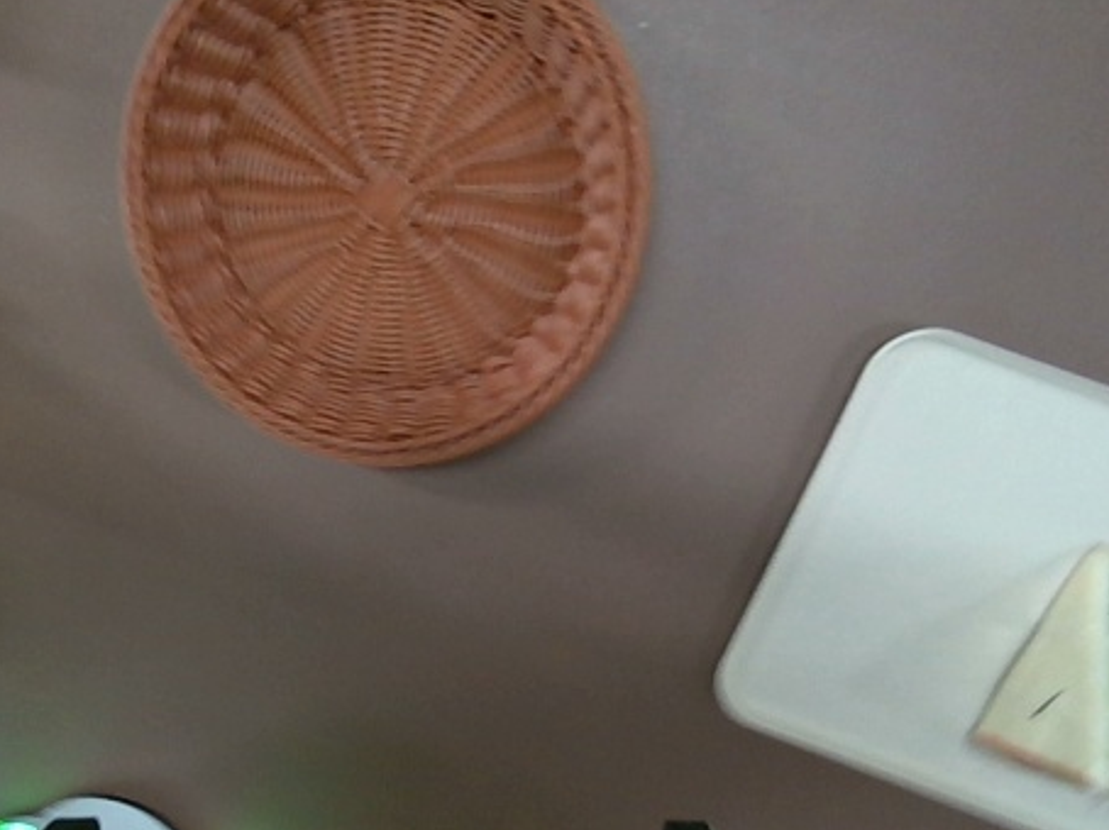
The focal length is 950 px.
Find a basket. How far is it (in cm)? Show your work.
Pixel: (387, 157)
Edges: (125, 198), (648, 198)
Span in the image = 648 − 125 = 523 px
True span ≈ 29.0 cm
Depth = focal length × true span / span in the image = 950 × 29.0 / 523 = 52.7 cm
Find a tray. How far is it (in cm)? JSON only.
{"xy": [978, 467], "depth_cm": 54.4}
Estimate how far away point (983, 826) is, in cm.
61.1
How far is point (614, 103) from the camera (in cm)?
47.5
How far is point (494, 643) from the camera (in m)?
0.635
